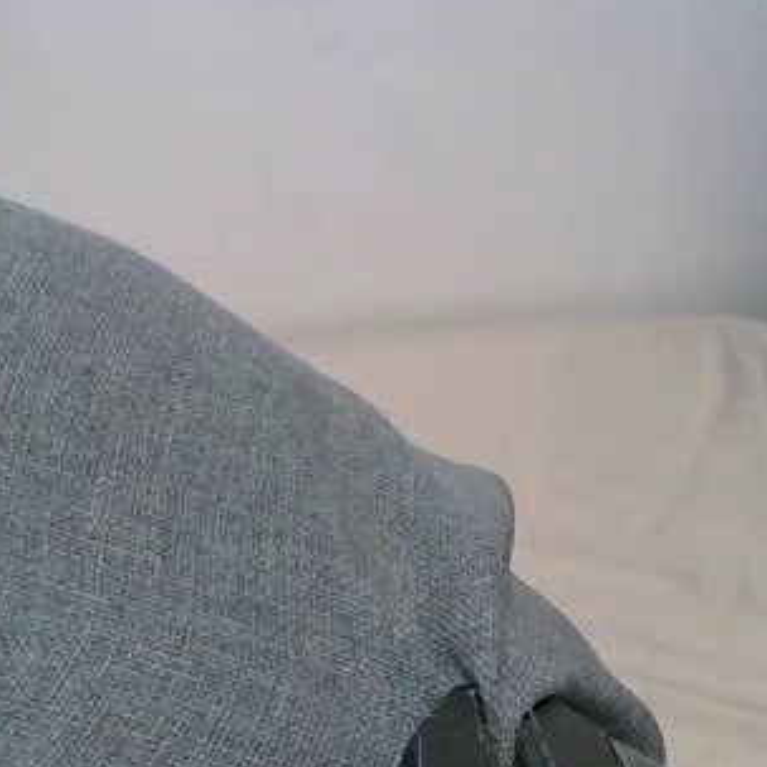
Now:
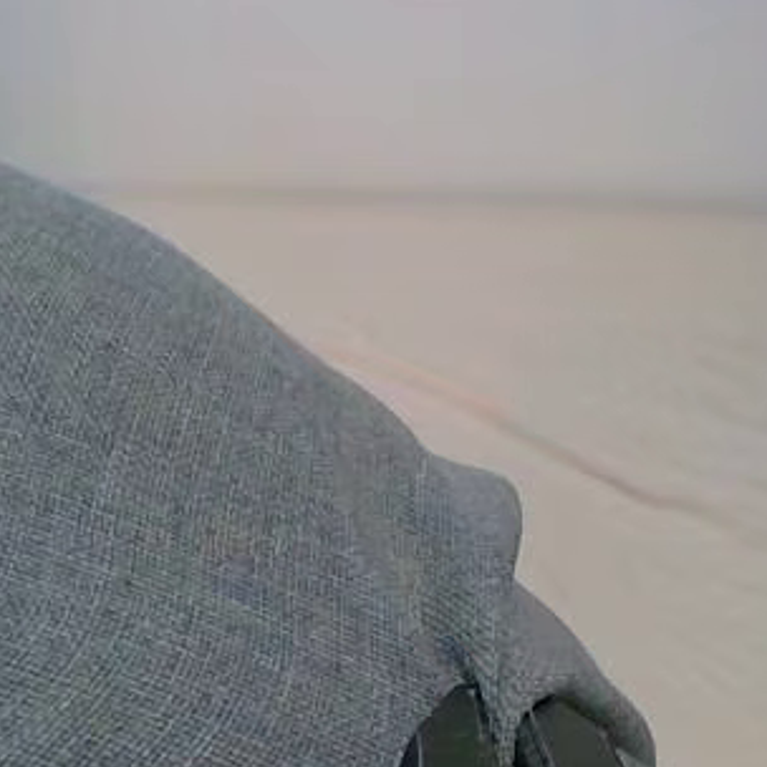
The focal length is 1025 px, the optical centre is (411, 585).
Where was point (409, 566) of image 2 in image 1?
moved
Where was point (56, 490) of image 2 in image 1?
moved
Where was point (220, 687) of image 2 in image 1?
moved
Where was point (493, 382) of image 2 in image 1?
hidden
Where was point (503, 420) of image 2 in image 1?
hidden
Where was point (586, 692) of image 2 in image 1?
on the gripper
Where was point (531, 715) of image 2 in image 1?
on the gripper
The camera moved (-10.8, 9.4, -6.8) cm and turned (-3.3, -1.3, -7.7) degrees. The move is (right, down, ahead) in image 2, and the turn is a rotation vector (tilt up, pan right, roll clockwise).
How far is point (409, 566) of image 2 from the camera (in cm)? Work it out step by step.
In image 1: it moved, so can't triangulate
Depth by eye ≈ 12.3 cm
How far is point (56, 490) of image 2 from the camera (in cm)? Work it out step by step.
In image 1: it moved, so can't triangulate
Depth by eye ≈ 10.9 cm
